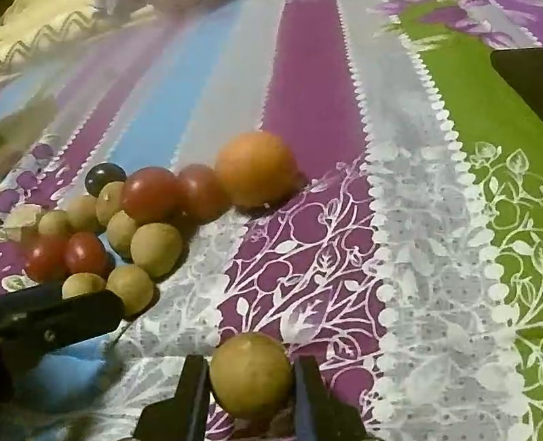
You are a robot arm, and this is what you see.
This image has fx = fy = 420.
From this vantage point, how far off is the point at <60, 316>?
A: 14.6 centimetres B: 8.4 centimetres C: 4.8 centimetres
A
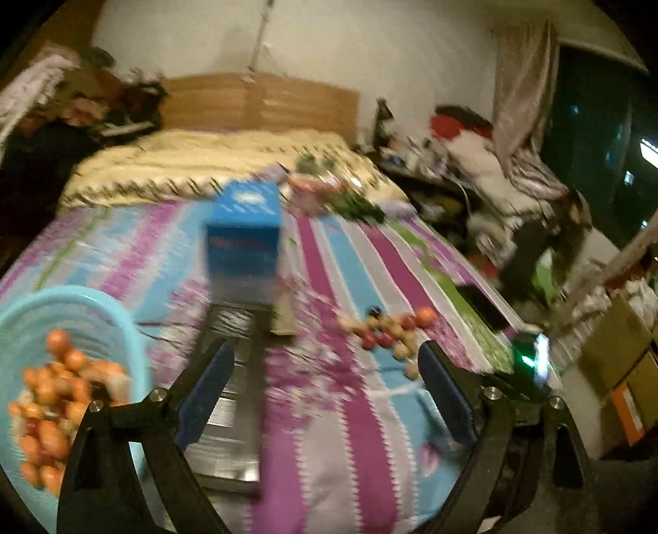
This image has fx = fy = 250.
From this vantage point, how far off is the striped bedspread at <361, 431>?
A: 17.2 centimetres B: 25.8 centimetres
B
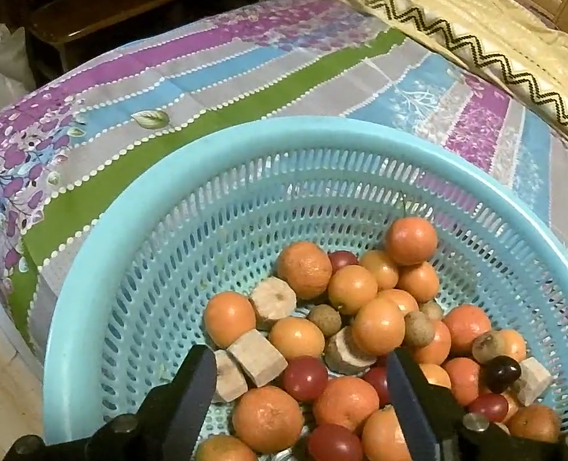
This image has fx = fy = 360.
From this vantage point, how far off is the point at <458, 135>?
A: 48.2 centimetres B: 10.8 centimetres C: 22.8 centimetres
A
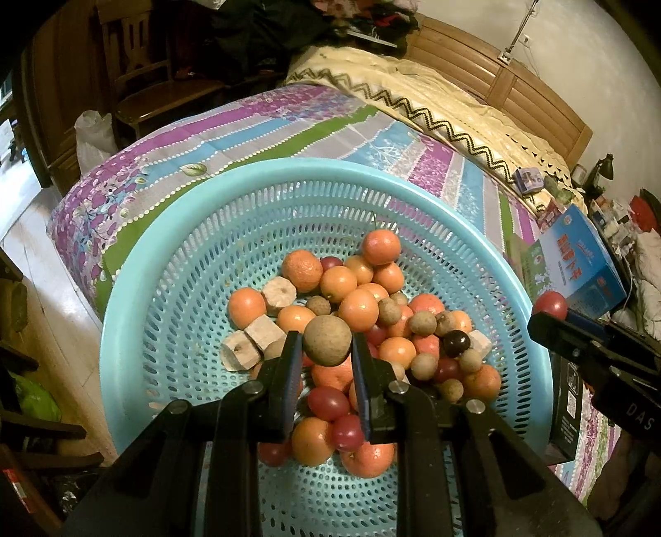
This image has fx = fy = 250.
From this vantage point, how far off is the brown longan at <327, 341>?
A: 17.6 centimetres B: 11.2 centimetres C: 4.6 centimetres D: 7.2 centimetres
B
